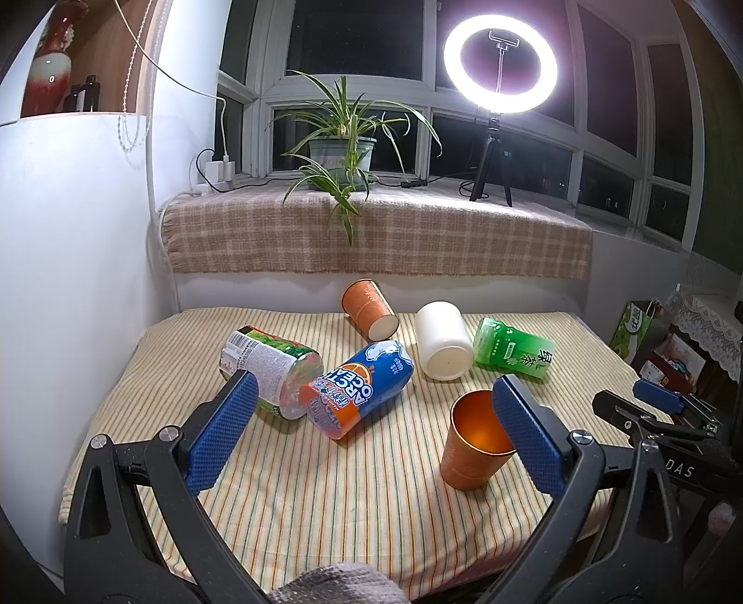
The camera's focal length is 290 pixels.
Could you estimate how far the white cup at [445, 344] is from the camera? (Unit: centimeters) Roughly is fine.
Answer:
About 33 cm
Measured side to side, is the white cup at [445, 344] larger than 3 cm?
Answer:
Yes
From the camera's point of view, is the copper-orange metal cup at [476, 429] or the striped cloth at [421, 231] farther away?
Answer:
The striped cloth
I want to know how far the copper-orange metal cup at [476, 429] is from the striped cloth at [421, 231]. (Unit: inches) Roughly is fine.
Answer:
About 13 in
